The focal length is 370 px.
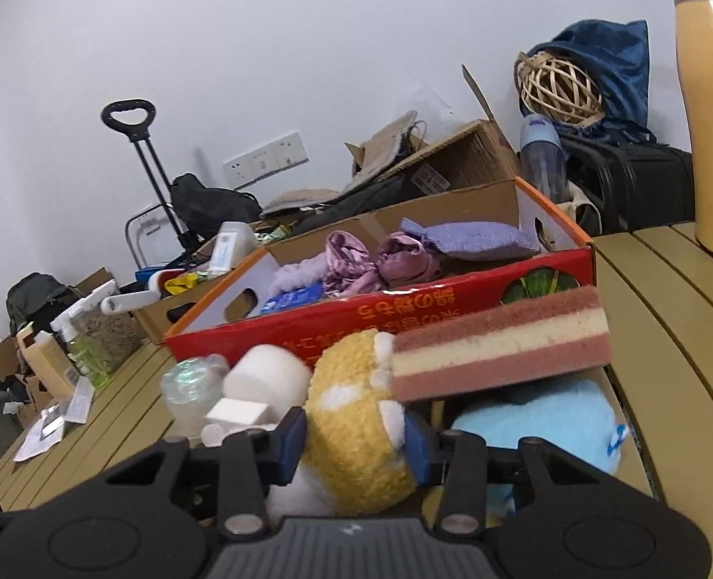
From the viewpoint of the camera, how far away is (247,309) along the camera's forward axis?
39.7 centimetres

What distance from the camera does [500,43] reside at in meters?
0.702

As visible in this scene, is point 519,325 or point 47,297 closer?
point 519,325

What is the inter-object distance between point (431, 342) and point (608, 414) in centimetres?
8.3

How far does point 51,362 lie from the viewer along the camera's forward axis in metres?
0.433

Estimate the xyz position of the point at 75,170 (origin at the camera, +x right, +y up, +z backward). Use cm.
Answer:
(-108.8, 50.6, -107.5)

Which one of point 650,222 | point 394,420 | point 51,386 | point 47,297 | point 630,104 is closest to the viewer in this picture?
point 394,420

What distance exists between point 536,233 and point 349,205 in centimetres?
24.1

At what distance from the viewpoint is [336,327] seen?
0.230m

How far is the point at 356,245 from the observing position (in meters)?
0.377

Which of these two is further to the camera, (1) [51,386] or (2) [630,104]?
(2) [630,104]

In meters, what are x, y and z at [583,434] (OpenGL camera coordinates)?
(0.083, -0.050, -0.108)

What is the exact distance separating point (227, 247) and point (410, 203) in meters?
0.233

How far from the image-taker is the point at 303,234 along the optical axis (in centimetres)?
45.5

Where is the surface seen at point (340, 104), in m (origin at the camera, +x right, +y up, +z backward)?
(-0.040, 0.481, -0.868)

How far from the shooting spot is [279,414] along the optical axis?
0.207 meters

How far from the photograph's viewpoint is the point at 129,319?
546 mm

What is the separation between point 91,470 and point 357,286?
329 millimetres

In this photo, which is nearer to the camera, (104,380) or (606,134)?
(104,380)

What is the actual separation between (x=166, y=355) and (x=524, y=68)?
34.80 inches

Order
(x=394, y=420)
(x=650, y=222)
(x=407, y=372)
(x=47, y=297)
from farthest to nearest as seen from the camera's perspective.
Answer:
(x=47, y=297), (x=650, y=222), (x=407, y=372), (x=394, y=420)

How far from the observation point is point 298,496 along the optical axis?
12.4cm

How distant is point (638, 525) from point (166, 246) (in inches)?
52.87
